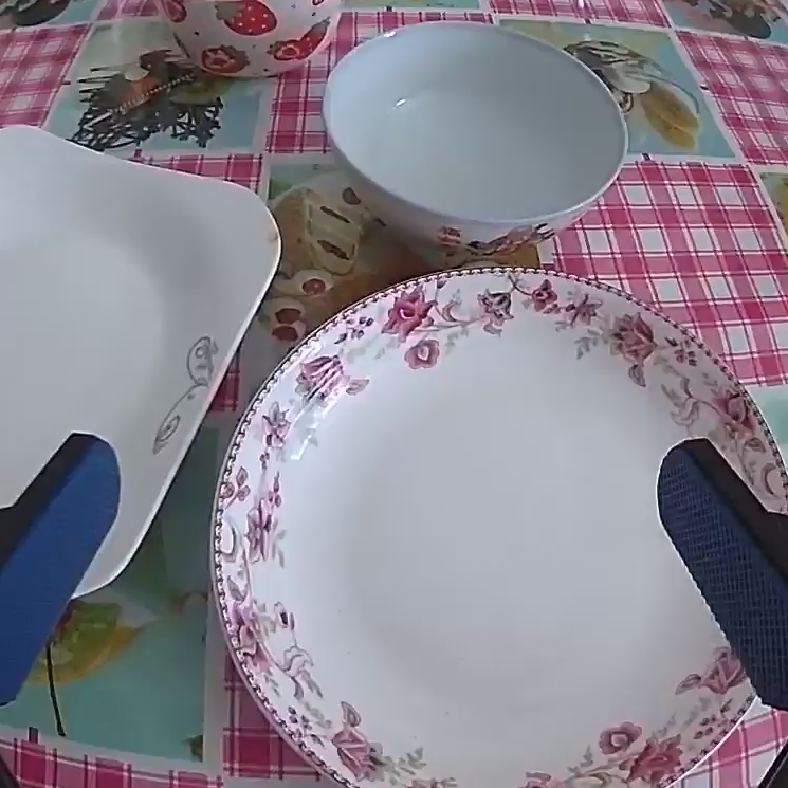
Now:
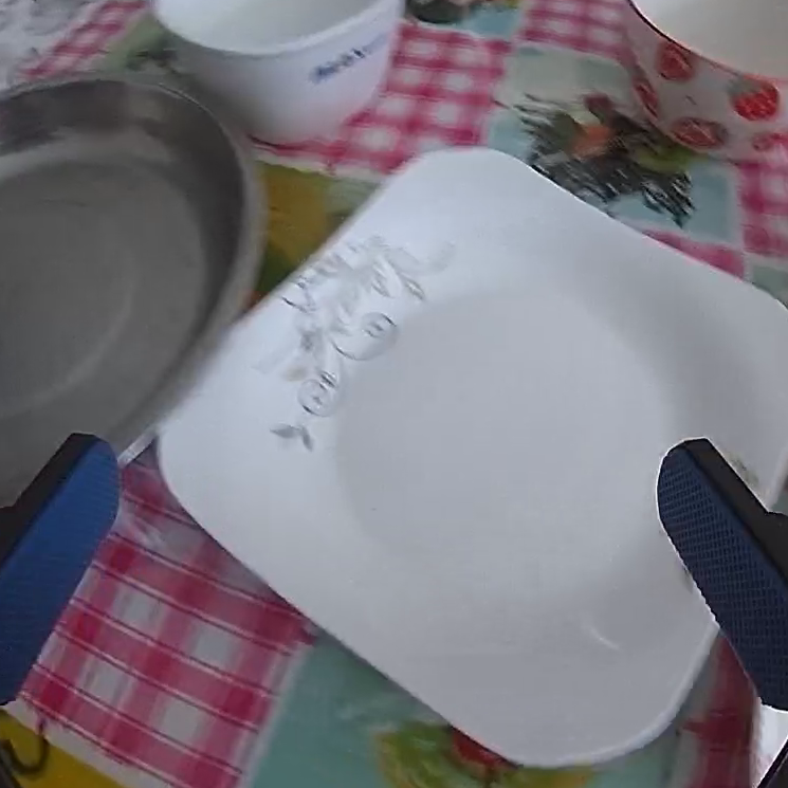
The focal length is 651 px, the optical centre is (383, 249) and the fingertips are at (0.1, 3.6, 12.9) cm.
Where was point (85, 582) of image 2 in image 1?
out of view
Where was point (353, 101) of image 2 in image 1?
out of view
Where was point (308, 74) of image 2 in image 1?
out of view
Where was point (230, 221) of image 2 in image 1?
out of view
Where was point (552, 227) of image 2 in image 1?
[67, 177]
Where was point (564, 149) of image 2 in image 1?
[112, 107]
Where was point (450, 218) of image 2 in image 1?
out of view
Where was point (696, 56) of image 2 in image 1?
out of view
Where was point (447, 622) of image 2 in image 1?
out of view
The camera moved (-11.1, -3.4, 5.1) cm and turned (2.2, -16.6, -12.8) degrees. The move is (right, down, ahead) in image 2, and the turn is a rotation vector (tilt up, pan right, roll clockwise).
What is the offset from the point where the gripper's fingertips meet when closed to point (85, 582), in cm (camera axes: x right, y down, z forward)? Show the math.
Same point in image 1: out of view, so can't triangulate
Depth by eye ~ 17.0 cm
Right of the camera ~ -9.4 cm
Down from the camera ~ 10.5 cm
From the fingertips = (right, down, depth) - fingertips = (-9.4, 10.5, 17.0) - (0.1, 3.6, 12.9) = (-9.5, 6.9, 4.1) cm
Between the fingers? no
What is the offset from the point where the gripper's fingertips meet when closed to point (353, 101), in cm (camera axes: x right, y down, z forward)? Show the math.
Same point in image 1: out of view, so can't triangulate
Depth by eye ~ 29.8 cm
Right of the camera = (x - centre x) * depth / focal length = (353 - 383) * 29.8 / 651 = -1.4 cm
Down from the camera = (y - centre y) * depth / focal length = (101 - 249) * 29.8 / 651 = -6.8 cm
From the fingertips = (right, down, depth) - fingertips = (-1.4, -6.8, 29.8) - (0.1, 3.6, 12.9) = (-1.5, -10.4, 16.9) cm
Between the fingers? no
